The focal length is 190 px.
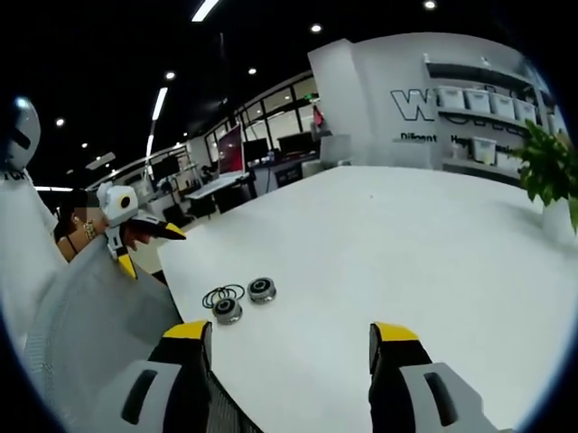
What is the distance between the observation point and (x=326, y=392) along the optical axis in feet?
0.42

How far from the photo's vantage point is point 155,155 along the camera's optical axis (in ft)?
13.52

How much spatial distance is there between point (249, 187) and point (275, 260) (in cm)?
66.5

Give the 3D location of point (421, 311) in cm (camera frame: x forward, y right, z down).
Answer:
(18.1, 16.1, 10.1)

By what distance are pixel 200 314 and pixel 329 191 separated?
1.989 ft

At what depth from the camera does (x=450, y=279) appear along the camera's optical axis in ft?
0.68

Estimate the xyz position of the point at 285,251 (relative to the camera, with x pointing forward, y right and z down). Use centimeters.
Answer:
(38.0, -1.1, 4.2)

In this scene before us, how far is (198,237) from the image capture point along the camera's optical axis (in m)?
0.55

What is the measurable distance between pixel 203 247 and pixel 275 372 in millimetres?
395

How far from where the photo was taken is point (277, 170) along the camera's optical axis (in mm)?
2154

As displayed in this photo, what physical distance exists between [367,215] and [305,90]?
3.66 meters

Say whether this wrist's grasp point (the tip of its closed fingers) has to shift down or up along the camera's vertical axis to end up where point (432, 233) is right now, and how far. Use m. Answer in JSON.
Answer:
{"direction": "up", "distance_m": 0.055}

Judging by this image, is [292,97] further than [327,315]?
Yes

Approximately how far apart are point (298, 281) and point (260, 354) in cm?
13.1

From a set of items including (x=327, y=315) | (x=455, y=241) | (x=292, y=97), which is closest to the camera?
(x=327, y=315)

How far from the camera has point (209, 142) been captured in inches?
190.46

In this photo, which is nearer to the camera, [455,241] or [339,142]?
[455,241]

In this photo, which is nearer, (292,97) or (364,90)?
(364,90)

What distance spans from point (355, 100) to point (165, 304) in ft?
9.11

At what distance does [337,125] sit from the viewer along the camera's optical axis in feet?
7.65

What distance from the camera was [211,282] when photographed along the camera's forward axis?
1.066ft

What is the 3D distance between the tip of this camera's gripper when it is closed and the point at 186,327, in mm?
87

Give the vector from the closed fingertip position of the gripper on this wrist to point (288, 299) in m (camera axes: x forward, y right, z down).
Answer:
(0.133, -0.008, 0.037)

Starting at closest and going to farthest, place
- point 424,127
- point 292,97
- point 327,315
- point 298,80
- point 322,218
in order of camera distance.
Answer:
point 327,315 → point 322,218 → point 424,127 → point 298,80 → point 292,97

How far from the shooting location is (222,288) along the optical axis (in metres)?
0.31

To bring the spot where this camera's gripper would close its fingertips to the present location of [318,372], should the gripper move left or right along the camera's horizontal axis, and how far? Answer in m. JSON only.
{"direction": "right", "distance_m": 0.023}

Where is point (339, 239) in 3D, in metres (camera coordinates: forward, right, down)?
(0.379, 0.097, 0.019)
